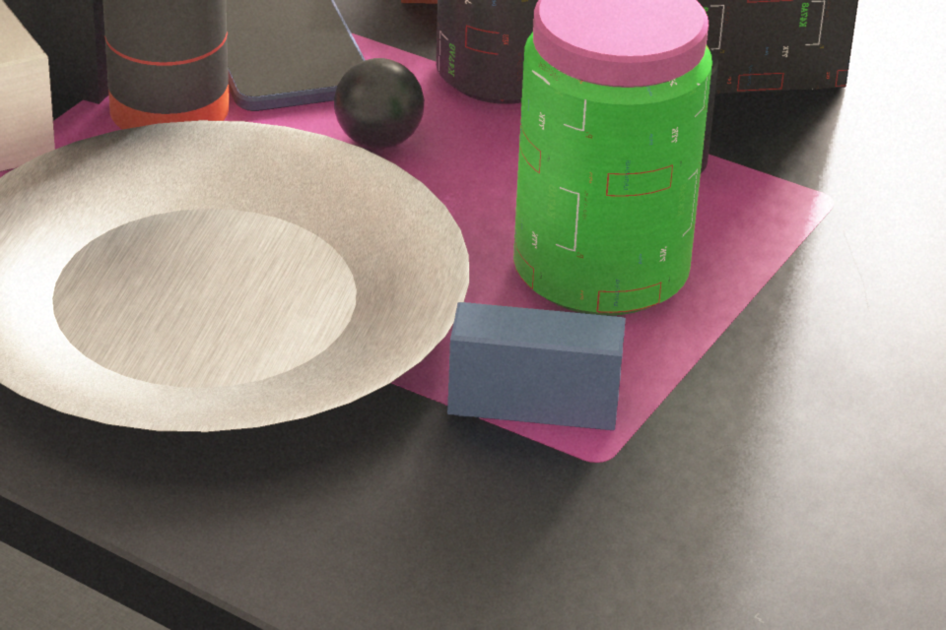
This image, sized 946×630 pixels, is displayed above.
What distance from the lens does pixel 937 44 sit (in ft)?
4.26

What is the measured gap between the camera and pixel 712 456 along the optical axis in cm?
102.6

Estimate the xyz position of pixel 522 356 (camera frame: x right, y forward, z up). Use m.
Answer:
(0.020, 1.017, -0.017)

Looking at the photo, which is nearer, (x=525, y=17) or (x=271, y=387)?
(x=271, y=387)

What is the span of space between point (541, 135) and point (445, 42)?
0.613 ft

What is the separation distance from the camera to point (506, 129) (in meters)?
1.22

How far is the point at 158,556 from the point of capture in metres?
0.97

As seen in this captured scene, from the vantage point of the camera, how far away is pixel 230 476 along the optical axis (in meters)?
1.00

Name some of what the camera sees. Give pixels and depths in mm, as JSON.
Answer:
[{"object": "ball", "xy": [378, 103], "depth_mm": 1171}, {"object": "plate", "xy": [219, 276], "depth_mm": 1106}]

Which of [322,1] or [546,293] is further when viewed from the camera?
[322,1]

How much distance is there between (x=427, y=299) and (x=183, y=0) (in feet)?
0.64

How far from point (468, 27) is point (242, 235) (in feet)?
0.54

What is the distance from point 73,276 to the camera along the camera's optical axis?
3.617 feet

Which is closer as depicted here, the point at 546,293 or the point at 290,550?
the point at 290,550

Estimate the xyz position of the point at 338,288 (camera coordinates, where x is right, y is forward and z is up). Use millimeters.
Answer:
(-59, 1102, 11)

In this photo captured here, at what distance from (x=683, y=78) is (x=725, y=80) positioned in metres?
0.21

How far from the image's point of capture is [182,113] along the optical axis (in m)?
1.19

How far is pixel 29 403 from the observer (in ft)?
3.41
